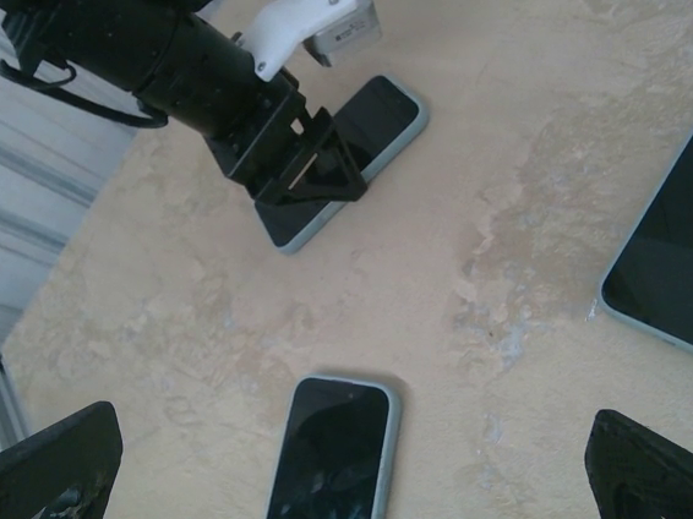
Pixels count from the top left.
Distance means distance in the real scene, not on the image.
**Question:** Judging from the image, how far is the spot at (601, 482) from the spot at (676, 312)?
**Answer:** 15.8 centimeters

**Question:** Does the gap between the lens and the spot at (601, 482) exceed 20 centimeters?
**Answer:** no

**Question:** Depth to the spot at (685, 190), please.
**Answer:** 22.6 centimeters

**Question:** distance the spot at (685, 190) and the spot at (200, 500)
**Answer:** 34.2 centimeters

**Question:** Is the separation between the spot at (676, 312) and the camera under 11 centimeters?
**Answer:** no

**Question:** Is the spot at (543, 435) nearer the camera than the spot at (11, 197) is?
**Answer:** yes

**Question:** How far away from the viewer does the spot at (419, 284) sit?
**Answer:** 29.7 centimeters

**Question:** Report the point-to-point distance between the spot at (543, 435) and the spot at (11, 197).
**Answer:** 65.2 centimeters

